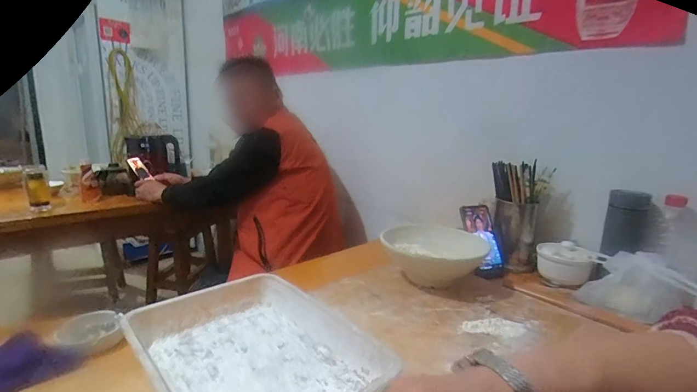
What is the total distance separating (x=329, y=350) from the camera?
51.9cm

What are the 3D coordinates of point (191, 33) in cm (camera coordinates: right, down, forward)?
(-107.7, -111.5, 255.9)

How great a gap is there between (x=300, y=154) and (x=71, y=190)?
1.052 m

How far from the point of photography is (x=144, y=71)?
98.09 inches

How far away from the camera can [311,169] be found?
1.289 meters

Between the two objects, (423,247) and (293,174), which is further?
(293,174)

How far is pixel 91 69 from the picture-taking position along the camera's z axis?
2325mm

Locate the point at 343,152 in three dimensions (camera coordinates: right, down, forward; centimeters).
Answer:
(-2.3, -21.2, 181.1)

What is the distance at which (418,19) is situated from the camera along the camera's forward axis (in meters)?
1.256

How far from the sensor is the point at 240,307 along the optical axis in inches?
24.48

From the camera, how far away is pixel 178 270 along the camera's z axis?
2407 mm

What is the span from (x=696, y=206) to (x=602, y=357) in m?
0.429

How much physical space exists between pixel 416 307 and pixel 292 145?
0.753 metres

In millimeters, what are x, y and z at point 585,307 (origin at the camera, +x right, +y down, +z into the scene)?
(442, 208, 696)

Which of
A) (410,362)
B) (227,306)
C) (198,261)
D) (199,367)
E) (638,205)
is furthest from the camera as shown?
(198,261)

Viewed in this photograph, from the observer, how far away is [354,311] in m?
0.644

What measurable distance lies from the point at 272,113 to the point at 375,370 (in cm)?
91.9

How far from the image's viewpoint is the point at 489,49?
3.790ft

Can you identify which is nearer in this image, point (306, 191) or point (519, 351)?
point (519, 351)

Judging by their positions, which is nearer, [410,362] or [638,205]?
[410,362]

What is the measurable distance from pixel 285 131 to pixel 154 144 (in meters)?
0.806

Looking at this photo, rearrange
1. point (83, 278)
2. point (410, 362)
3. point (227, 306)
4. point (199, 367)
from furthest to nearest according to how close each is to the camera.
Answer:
1. point (83, 278)
2. point (227, 306)
3. point (410, 362)
4. point (199, 367)

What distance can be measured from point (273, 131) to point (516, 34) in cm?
89.5
